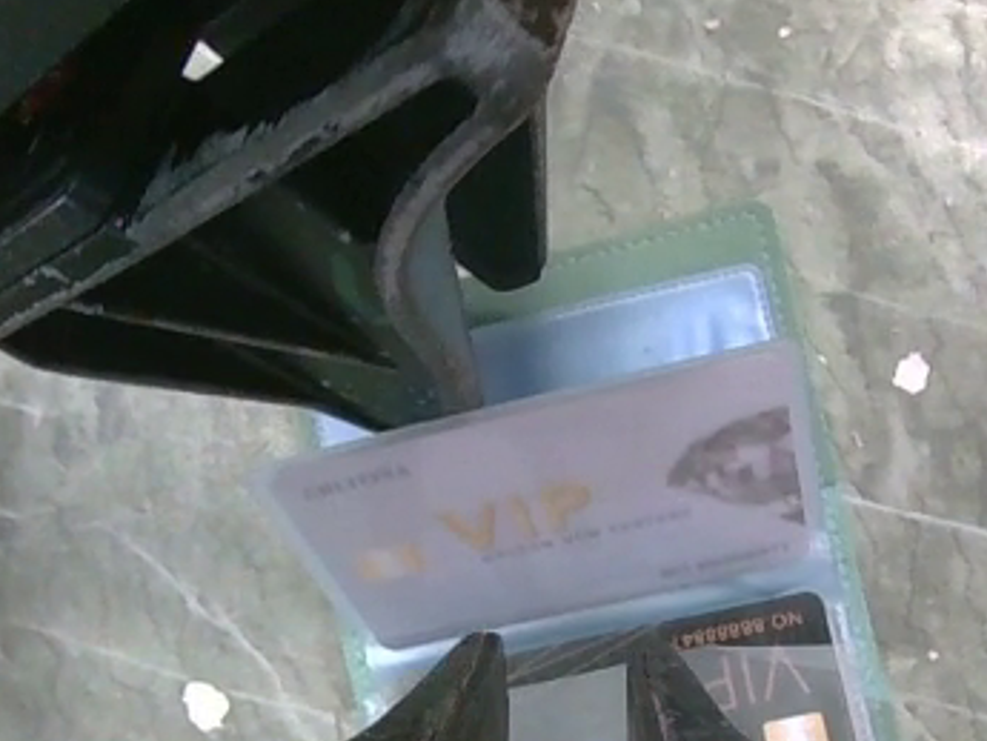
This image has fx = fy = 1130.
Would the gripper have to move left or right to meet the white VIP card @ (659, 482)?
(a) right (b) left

a

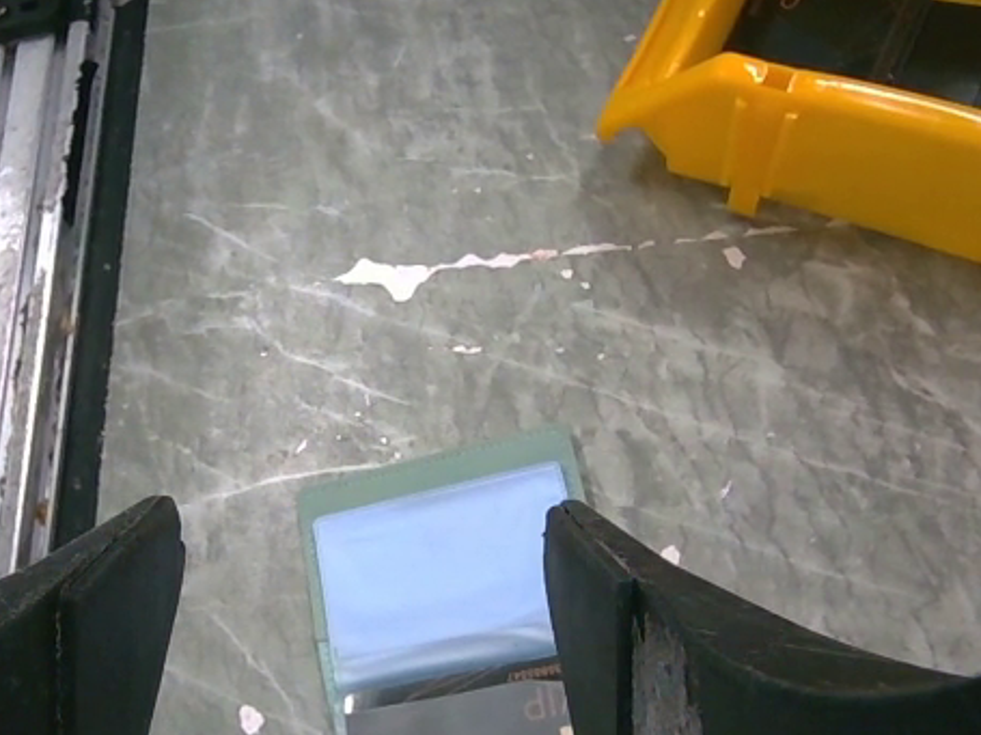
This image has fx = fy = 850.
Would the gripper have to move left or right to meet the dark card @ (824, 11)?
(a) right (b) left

a

